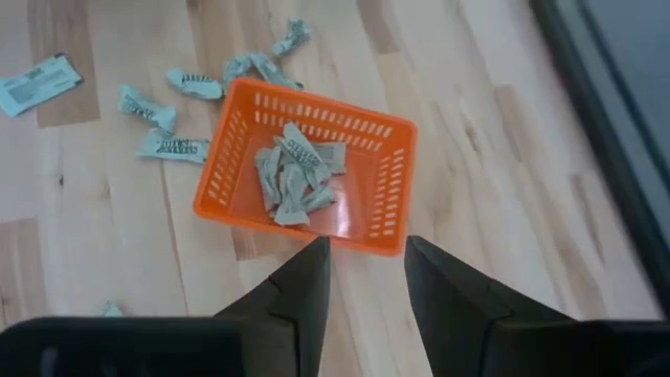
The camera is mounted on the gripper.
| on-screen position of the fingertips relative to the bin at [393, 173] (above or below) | below |
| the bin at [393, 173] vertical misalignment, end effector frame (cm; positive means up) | -3.3 |
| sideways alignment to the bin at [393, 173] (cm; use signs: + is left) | -3.8 |
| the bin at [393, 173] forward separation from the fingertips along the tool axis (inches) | 7.3 |
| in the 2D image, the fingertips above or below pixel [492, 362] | above |
